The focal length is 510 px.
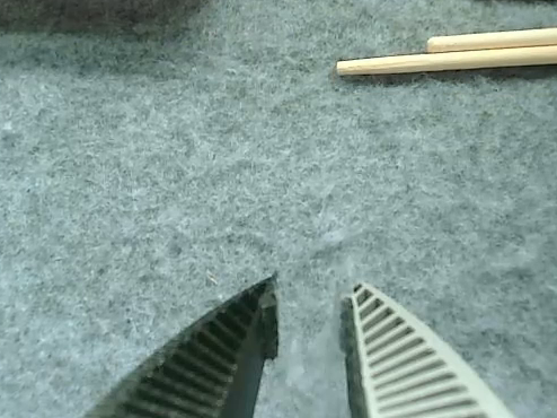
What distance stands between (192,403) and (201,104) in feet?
0.387

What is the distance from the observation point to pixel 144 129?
184 mm

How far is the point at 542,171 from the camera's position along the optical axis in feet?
0.497

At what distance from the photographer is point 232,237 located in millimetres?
166

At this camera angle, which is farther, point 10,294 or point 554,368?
point 10,294

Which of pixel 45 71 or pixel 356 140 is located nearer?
pixel 356 140

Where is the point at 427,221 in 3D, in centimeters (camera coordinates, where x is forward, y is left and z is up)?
(15.4, -4.6, -0.4)

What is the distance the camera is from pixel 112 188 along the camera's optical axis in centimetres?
18.1

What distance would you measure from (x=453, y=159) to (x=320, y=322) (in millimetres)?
65

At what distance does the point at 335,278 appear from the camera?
156mm

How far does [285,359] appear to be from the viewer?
0.152 metres

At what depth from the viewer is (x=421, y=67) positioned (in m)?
0.165

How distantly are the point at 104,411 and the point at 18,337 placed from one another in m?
0.105

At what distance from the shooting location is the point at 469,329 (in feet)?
0.472

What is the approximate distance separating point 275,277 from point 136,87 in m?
0.089

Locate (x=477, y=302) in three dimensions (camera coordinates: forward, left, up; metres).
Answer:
(0.145, -0.058, -0.027)

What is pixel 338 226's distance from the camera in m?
0.160

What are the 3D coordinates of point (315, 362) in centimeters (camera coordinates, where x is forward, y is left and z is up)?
(15.0, -1.1, -4.5)

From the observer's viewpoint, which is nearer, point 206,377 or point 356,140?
point 206,377

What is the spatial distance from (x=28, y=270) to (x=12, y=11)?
4.28 inches

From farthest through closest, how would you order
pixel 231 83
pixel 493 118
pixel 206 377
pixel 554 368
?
pixel 231 83 > pixel 493 118 > pixel 554 368 > pixel 206 377

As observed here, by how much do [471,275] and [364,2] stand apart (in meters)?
0.101

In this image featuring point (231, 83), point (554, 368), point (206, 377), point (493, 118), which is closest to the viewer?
point (206, 377)
